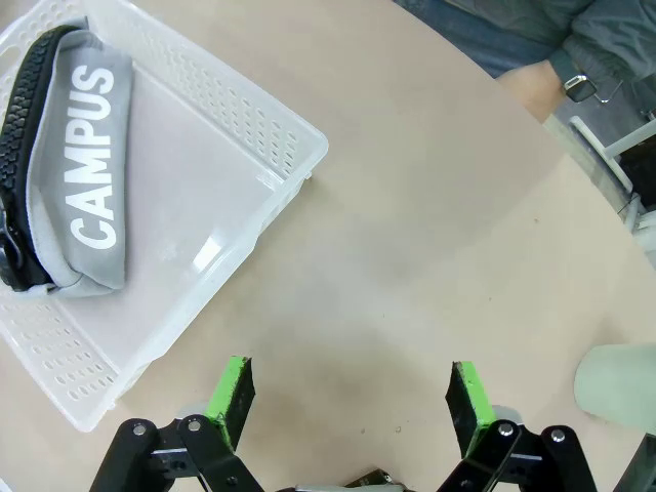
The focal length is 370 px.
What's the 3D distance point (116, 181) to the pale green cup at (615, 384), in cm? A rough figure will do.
about 42 cm
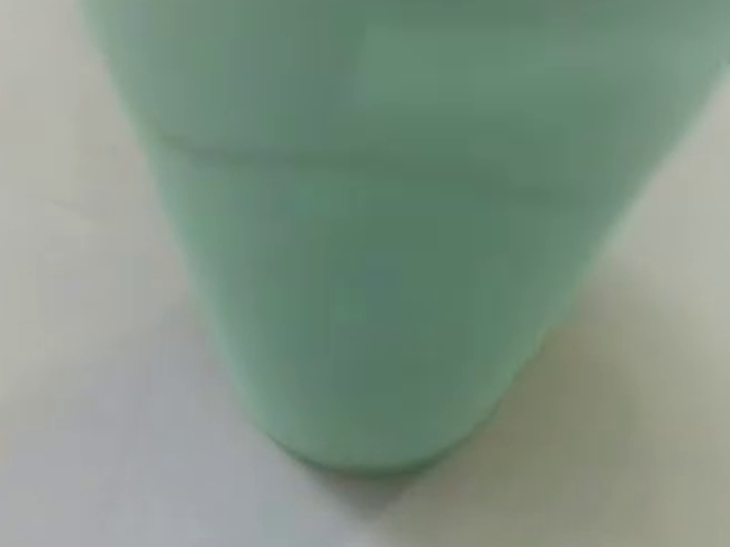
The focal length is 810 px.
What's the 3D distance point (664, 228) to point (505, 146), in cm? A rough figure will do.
about 16 cm
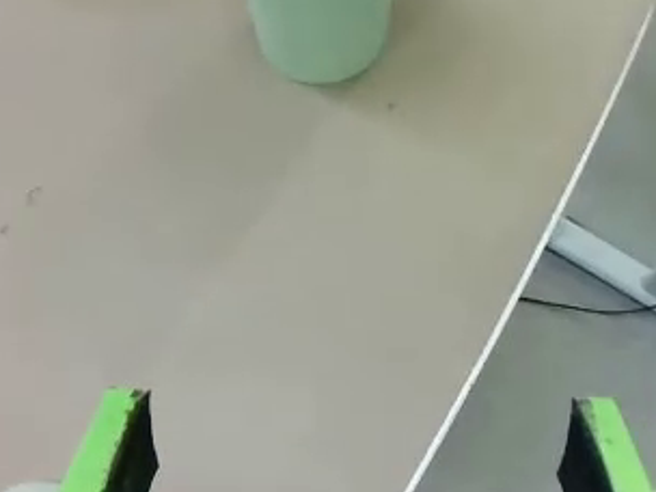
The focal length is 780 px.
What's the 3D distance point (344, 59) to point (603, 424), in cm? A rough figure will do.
about 27 cm
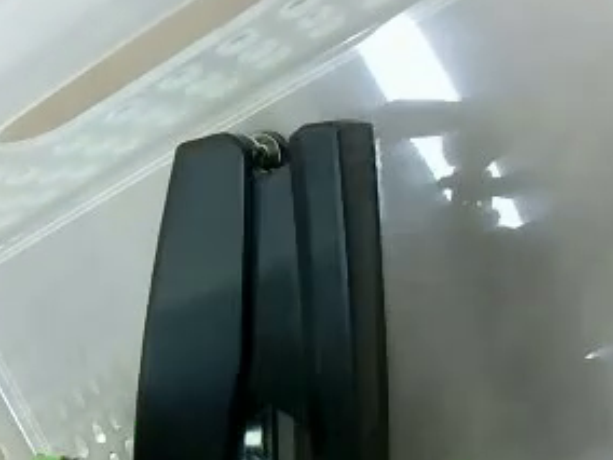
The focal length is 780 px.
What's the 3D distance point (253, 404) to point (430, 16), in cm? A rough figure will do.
about 9 cm
